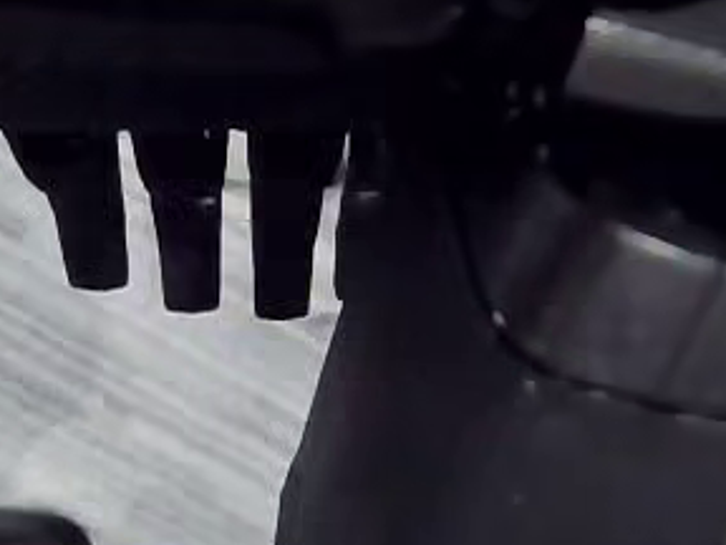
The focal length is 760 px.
**What distance separates the spot at (31,523) from the camera, in metres? No need to be exact.**
0.53

**What's the length of the vector from the spot at (250,515) to the spot at (31,523), in metres? No need to be exact.**
0.18

**From where this photo was taken, how far away is the spot at (144,528), in metres? No need to be exact.**
0.58

**is the spot at (376,127) nearer to camera compared to the spot at (268,473)**
yep

**Is the spot at (480,422) further away from the camera than the spot at (207,374)?**
nope

**Give me the range from the camera to the spot at (250,515). Answer in metres. No need to be exact.**
0.62

**I want to know how far the spot at (268,473) is from the spot at (480,422). Answer in metres. No need to be exact.**
0.62

**Kindly provide the distance between the spot at (144,528) and the spot at (376,127). Answer in metres. No need to be exact.**
0.58

